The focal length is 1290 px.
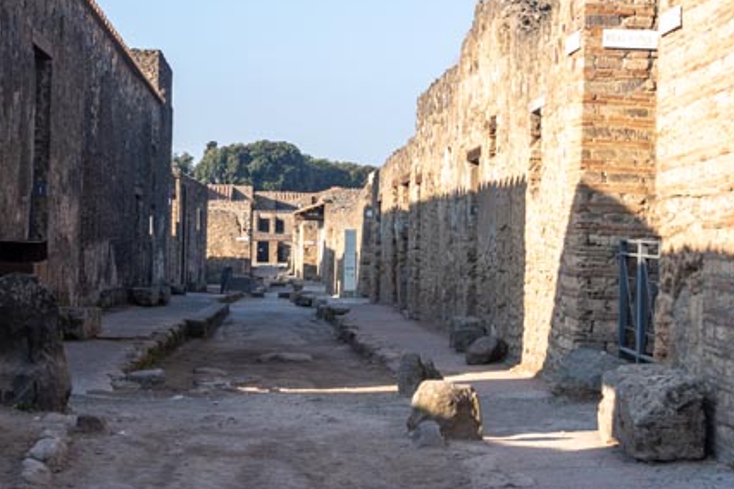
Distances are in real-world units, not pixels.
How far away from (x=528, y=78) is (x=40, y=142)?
590 centimetres

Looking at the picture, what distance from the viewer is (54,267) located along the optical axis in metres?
15.6

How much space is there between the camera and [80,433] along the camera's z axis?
26.7ft

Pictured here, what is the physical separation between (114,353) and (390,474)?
6.93 metres

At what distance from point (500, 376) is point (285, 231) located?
4877 centimetres

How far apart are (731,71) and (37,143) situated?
10.0m

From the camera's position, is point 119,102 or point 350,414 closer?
point 350,414

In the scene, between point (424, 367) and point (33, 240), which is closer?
point (424, 367)

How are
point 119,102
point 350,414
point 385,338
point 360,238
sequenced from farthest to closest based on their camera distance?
point 360,238
point 119,102
point 385,338
point 350,414

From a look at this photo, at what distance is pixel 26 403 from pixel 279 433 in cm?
174

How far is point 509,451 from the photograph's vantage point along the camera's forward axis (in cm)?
778

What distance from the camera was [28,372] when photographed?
8.79 meters

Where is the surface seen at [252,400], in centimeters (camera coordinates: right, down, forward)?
(-98, 132, 1101)

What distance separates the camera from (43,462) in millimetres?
6843

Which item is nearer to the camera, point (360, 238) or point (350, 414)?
point (350, 414)

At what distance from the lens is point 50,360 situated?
8.96 m

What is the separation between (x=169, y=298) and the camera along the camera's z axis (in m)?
26.6

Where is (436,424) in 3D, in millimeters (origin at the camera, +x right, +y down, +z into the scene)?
(421, 1123, 8285)

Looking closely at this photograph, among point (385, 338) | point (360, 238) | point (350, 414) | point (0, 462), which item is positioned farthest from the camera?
point (360, 238)

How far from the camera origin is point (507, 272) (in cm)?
1416

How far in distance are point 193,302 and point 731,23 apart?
21.0 metres

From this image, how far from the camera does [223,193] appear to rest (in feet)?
185

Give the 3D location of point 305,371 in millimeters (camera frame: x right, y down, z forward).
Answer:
(-720, 1460, 15056)
